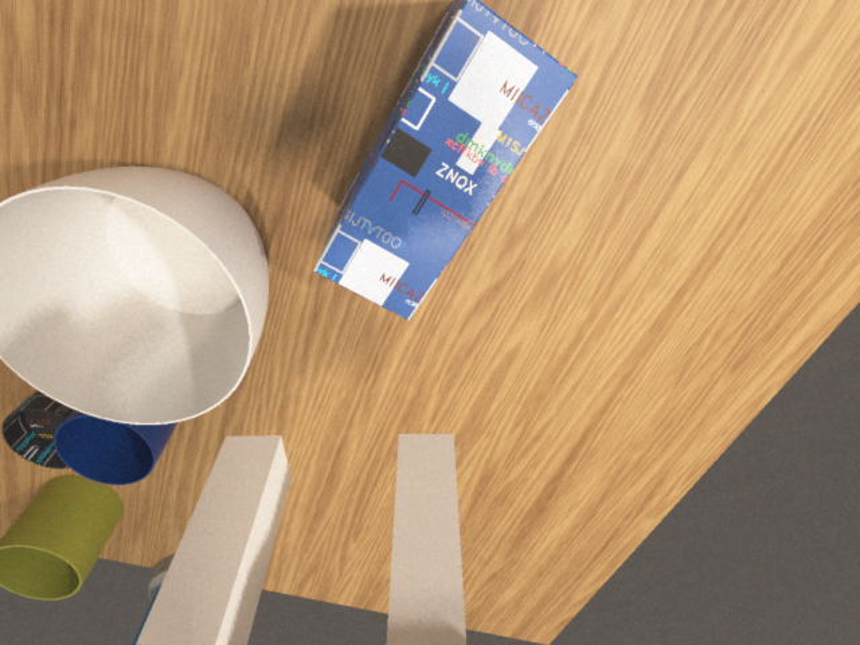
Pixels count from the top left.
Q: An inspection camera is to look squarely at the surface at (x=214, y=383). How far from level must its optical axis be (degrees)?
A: about 4°
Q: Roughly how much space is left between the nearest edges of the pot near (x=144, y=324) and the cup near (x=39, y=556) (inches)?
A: about 7 inches
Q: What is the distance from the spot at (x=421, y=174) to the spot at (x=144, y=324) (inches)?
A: about 8 inches
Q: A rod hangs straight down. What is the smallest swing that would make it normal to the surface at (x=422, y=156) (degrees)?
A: about 0°
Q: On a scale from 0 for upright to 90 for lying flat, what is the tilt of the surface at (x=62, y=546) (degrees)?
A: about 0°
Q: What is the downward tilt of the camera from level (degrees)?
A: about 59°
